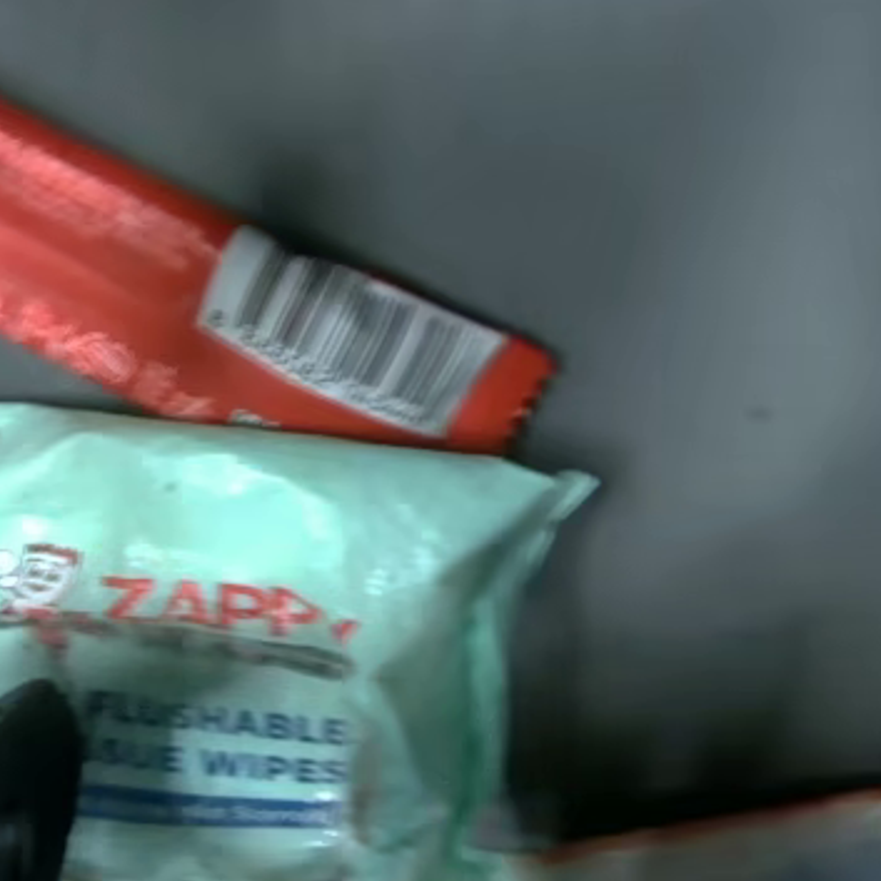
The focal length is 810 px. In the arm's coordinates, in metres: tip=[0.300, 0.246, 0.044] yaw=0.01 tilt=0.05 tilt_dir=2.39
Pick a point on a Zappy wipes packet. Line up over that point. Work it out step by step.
Zappy wipes packet: pixel (260, 575)
Where the gripper would land: (499, 658)
Offset right in the picture ≈ -0.028 m
Offset up in the picture ≈ 0.016 m
Picture right, in the arm's axes = (cos(yaw), sin(yaw)) = (cos(0.01), sin(0.01)) = (1.000, 0.010)
Picture up, in the arm's axes = (-sin(yaw), cos(yaw)) = (-0.010, 1.000)
Move = offset right * picture right + offset up * picture up = -0.028 * (1.000, 0.010) + 0.016 * (-0.010, 1.000) = (-0.028, 0.016) m
Goal = tip + move = (0.300, 0.246) + (-0.028, 0.016) = (0.272, 0.262) m
Length of the move = sqrt((-0.028)^2 + 0.016^2) = 0.032 m
Lined up before moving (within 0.02 m)? 0.032 >= 0.02, so no
